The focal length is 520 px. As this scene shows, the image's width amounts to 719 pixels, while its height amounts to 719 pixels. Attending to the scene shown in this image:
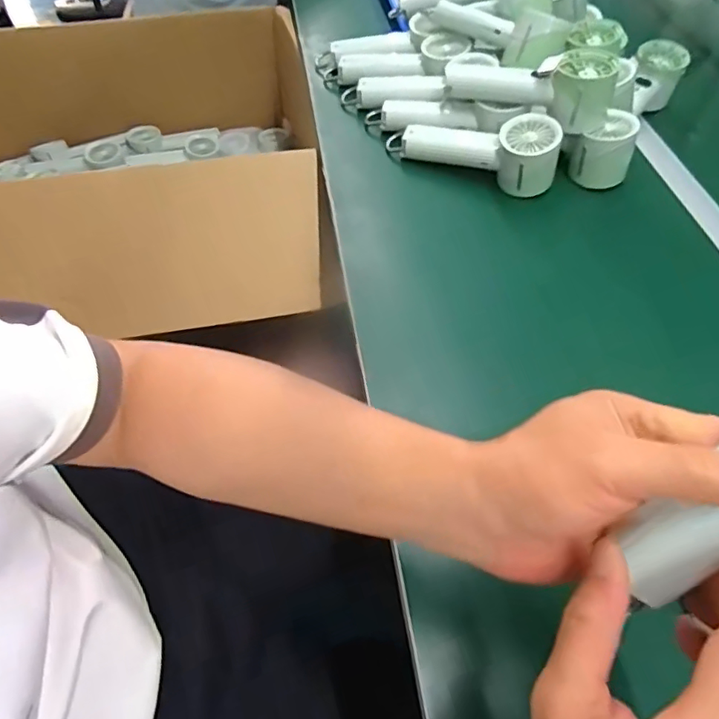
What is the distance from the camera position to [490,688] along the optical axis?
406 millimetres

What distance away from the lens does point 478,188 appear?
1.952 ft

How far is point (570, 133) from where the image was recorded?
562 mm

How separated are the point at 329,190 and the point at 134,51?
625mm

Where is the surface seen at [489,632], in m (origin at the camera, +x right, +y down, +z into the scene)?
(0.107, 0.224, 0.426)

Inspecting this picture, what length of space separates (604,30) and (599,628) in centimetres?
69.6

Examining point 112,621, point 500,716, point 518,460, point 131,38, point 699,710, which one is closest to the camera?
point 699,710

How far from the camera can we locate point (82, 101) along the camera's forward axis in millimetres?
1008

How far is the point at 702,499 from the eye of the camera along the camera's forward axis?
199mm

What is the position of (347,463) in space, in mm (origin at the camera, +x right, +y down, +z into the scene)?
(-6, 54, 268)

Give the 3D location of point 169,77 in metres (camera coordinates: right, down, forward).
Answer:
(-0.362, -0.537, 0.989)

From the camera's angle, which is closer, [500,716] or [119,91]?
[500,716]

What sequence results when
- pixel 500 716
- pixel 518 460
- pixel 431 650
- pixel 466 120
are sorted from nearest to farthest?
1. pixel 518 460
2. pixel 500 716
3. pixel 431 650
4. pixel 466 120

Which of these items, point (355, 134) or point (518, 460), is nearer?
point (518, 460)

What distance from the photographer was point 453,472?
24.5cm

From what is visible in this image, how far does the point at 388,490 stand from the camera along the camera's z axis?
0.258 meters

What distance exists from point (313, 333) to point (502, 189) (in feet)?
0.887

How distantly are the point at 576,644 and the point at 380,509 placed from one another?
0.335 ft

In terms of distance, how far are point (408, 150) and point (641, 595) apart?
0.529 m

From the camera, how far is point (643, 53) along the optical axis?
677 millimetres

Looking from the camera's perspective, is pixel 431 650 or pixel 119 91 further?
pixel 119 91

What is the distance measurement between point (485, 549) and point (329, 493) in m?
0.085

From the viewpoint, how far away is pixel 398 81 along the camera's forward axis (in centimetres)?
66.8
